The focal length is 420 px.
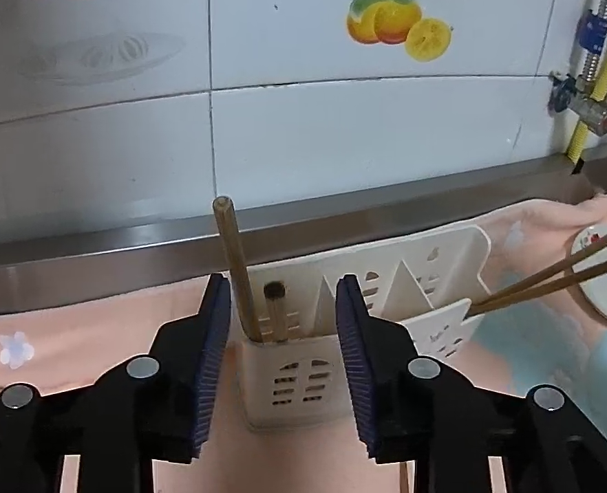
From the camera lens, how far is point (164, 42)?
0.238 meters

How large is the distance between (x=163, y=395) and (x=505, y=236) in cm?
48.7

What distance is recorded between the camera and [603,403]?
342 millimetres

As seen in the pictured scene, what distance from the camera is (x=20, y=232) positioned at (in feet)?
0.965

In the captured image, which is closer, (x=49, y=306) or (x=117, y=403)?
(x=117, y=403)

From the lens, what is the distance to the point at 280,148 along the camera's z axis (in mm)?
328

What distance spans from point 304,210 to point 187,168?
0.352ft

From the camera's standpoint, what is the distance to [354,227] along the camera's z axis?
381 mm

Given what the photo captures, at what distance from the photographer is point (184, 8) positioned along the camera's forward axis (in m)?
0.228

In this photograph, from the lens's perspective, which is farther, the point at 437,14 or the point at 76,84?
the point at 437,14

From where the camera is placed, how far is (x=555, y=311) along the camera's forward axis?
0.435 meters

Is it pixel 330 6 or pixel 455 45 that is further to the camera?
pixel 455 45

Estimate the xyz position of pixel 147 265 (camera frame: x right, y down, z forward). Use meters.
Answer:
(-0.125, 0.018, 0.327)

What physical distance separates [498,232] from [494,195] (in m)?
0.054

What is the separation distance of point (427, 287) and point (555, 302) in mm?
222

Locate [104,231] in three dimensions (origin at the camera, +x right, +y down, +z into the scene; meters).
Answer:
(-0.162, -0.008, 0.320)

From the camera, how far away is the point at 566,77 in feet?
1.258

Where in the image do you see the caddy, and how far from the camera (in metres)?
[444,259], 0.331 metres
